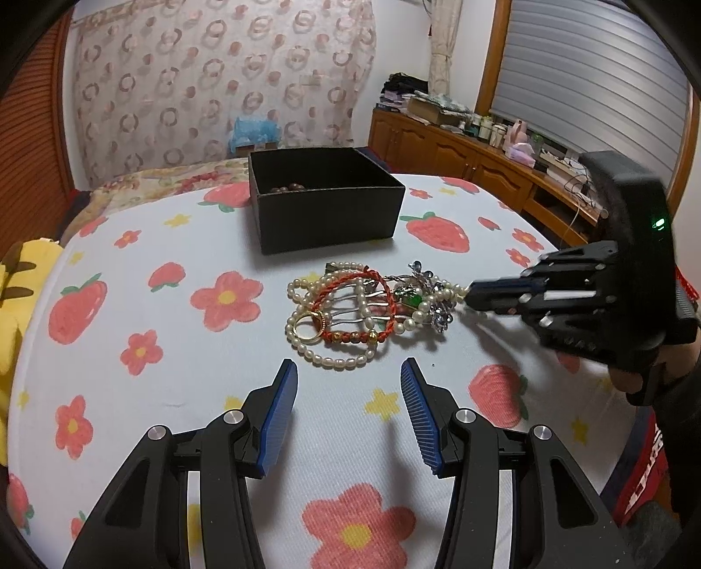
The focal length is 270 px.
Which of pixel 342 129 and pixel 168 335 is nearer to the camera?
pixel 168 335

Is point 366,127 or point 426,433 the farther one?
point 366,127

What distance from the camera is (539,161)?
1.153 meters

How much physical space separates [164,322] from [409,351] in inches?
6.75

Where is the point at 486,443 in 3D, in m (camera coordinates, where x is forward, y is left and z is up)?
(0.062, -0.039, -0.042)

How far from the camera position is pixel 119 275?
179 mm

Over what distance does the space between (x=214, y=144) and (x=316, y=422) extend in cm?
211.8

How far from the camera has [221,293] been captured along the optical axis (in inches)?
7.20

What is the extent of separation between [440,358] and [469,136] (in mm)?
1813

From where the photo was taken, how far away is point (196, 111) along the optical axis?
1315 millimetres

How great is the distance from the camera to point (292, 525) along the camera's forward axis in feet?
0.296

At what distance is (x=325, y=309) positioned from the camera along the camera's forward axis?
0.184 metres

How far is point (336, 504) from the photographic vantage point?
0.101 metres

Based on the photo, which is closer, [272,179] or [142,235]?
[142,235]

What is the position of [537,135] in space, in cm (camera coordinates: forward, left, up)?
(108.6, -110.8, 96.0)

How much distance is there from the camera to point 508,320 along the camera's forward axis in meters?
0.204

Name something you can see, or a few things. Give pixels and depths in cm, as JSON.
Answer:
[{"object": "black box", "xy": [327, 199], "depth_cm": 20.2}, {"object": "flowery cloth", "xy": [132, 272], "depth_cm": 18.4}]

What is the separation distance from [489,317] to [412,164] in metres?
1.814
